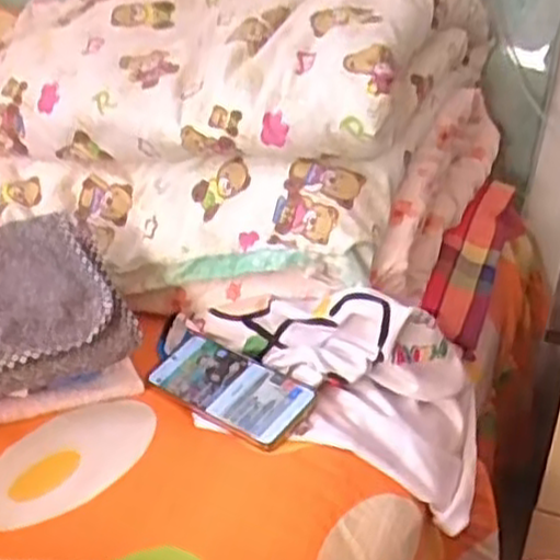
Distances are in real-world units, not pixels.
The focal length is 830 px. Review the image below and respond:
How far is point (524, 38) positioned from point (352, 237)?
0.575 m

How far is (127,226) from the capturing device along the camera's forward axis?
3.037ft

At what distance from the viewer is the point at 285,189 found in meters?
0.809

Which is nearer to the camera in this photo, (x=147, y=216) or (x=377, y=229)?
(x=377, y=229)

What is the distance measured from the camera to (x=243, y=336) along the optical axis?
85.5 cm

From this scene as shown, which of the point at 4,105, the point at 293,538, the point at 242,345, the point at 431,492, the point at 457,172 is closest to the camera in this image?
the point at 293,538

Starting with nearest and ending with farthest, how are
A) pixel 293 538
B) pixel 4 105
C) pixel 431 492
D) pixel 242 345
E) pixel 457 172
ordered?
pixel 293 538, pixel 431 492, pixel 242 345, pixel 4 105, pixel 457 172

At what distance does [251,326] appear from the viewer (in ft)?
2.806

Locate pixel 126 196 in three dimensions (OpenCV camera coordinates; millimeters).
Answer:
(-170, -91, 935)

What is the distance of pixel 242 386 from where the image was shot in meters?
0.792

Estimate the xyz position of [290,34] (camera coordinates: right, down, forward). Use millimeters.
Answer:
(11, -233, 825)

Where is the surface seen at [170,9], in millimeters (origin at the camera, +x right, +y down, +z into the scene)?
(-123, -302, 971)

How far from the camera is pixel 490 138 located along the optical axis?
114.8 cm

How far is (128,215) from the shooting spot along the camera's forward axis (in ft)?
3.049

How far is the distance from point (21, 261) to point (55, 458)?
0.217m

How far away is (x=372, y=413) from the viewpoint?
0.781 meters

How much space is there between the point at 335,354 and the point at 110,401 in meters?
0.224

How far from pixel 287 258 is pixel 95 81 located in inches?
11.39

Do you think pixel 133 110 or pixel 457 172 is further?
pixel 457 172

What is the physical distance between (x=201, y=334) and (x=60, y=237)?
0.174 meters

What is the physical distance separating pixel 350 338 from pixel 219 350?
0.441ft

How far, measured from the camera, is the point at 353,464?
0.722 metres

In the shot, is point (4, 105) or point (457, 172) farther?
point (457, 172)
